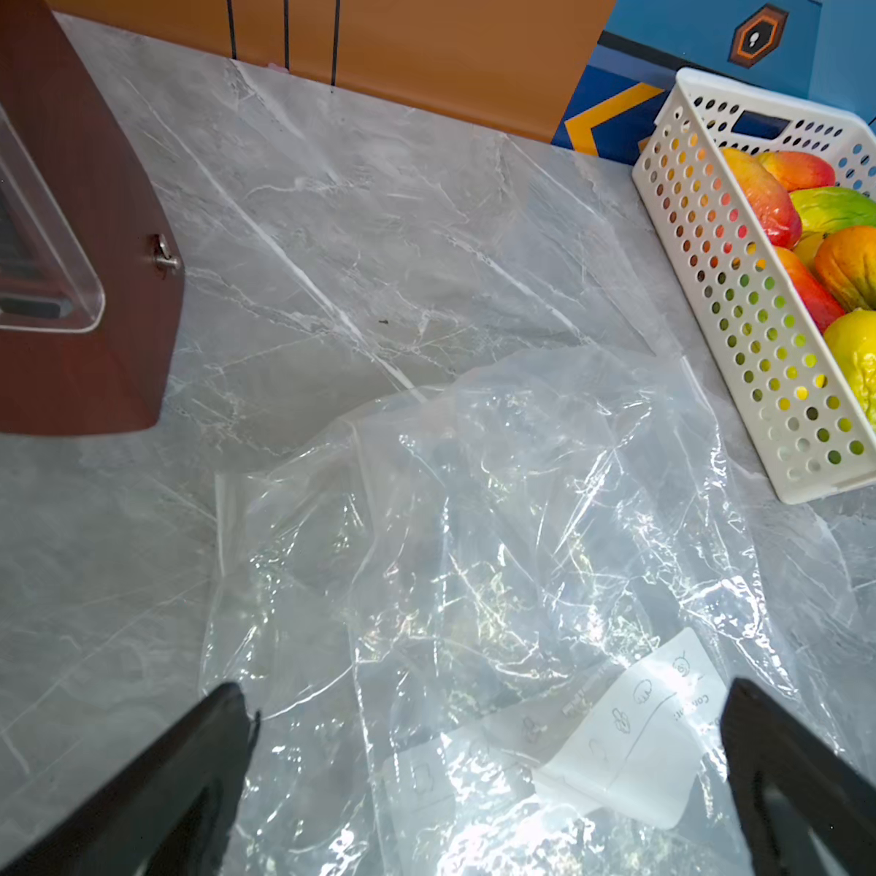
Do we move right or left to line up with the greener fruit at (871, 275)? right
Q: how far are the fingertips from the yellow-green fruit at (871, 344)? 37.3 cm
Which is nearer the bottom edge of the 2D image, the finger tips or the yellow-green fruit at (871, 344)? the finger tips
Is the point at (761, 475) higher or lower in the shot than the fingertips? higher
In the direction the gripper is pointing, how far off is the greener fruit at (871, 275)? 31.8 cm
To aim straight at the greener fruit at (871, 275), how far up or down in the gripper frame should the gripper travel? 1.8 cm up
